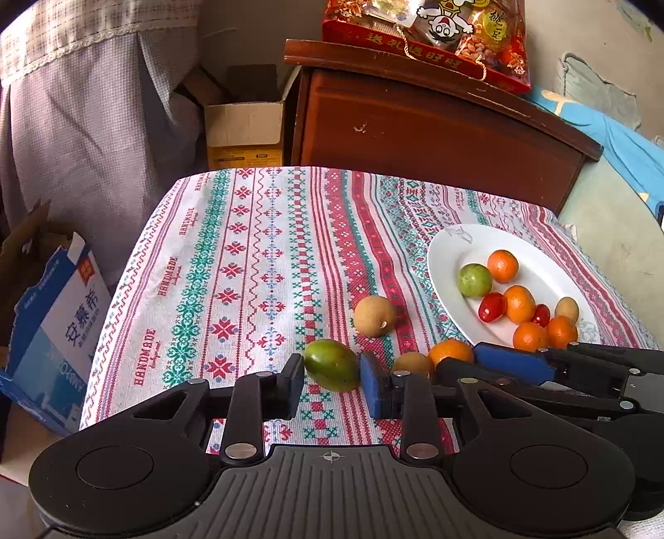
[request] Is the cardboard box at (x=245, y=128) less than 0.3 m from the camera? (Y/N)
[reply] N.
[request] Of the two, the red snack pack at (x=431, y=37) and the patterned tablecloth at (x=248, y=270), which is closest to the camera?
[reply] Going with the patterned tablecloth.
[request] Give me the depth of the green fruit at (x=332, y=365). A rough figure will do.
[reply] 0.15 m, roughly.
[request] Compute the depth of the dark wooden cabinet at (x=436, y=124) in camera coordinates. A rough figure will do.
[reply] Around 0.33 m.
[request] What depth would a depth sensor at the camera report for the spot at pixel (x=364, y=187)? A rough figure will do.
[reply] Its depth is about 0.34 m.
